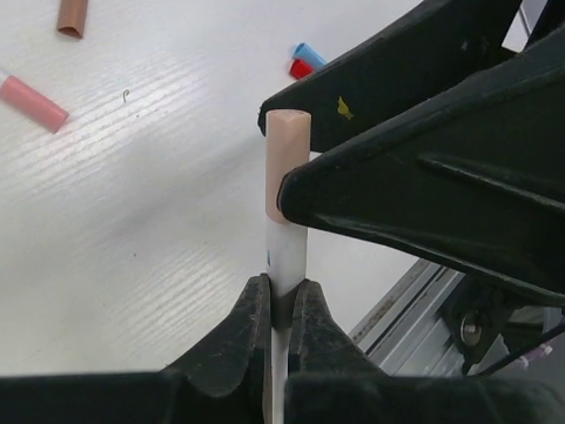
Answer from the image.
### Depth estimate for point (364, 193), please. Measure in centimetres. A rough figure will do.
Depth: 11 centimetres.

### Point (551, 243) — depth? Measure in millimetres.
Around 117 millimetres.

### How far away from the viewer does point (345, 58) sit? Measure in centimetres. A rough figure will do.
About 15 centimetres from the camera.

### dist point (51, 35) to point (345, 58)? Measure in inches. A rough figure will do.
Looks like 7 inches.

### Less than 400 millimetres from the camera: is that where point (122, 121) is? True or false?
true

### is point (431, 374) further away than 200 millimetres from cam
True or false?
true

